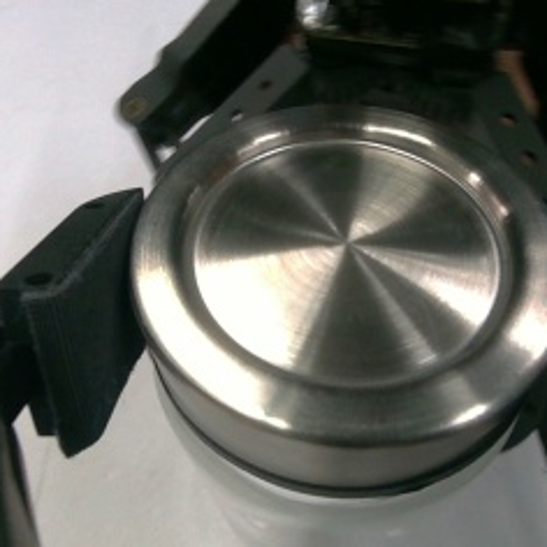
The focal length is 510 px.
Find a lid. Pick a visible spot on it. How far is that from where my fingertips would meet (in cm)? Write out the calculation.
Where the fingertips would meet: at (330, 247), depth: about 10.8 cm
Lid: at (351, 276), depth: about 8.3 cm
Ahead = object depth - fingertip depth = 8.3 - 10.8 = -2.5 cm
Right of the fingertips: about 0.2 cm
Down from the fingertips: about 0.6 cm
Total distance = sqrt(ahead^2 + right^2 + down^2) = sqrt((-2.5)^2 + 0.2^2 + 0.6^2) = 2.6 cm
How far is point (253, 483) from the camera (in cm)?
7.9
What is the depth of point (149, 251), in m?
0.085
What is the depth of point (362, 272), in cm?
8.3
